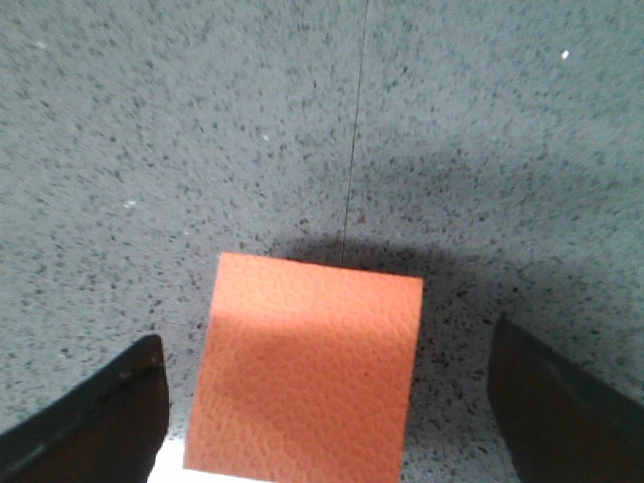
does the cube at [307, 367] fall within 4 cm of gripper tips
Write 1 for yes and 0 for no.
1

